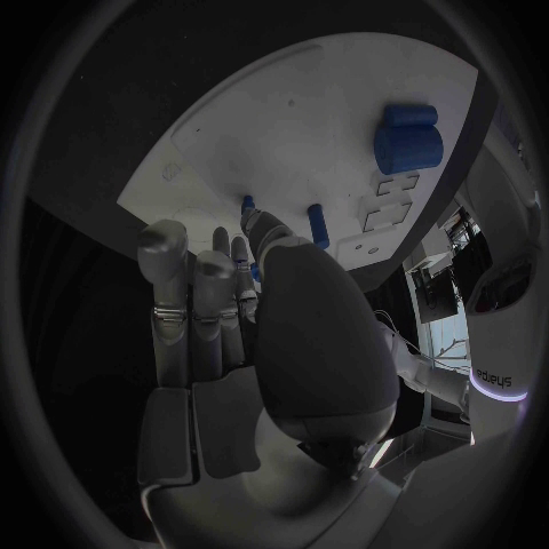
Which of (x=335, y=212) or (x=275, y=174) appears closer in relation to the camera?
(x=275, y=174)

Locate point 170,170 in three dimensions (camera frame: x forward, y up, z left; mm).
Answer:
(112, 76, 92)

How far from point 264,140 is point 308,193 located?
0.064 m

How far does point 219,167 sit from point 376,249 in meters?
0.310

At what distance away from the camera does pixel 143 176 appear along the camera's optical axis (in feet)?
0.350

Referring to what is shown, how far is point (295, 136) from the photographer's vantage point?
94 millimetres

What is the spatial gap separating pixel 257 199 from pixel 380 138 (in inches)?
4.71

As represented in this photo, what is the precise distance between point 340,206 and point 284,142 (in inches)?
4.37

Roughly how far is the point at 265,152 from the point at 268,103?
0.103ft

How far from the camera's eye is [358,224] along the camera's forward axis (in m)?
0.209

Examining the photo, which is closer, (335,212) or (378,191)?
(378,191)

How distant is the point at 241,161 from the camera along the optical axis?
10.6 cm

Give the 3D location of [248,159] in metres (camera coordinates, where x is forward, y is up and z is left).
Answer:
(0.106, 0.071, 0.017)

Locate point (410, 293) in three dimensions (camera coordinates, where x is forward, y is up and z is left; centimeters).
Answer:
(116.3, -15.9, -138.6)

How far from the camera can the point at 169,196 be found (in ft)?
0.438

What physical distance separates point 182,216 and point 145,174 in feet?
0.200

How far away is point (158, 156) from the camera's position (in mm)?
97

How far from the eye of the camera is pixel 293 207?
0.157 metres

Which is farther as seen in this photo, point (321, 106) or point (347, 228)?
point (347, 228)

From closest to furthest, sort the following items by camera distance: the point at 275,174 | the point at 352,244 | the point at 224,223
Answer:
the point at 275,174
the point at 224,223
the point at 352,244

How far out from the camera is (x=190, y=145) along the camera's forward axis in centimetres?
8.7

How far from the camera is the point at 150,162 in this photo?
99 millimetres

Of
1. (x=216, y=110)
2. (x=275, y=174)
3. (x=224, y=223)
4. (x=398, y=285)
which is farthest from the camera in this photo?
(x=398, y=285)
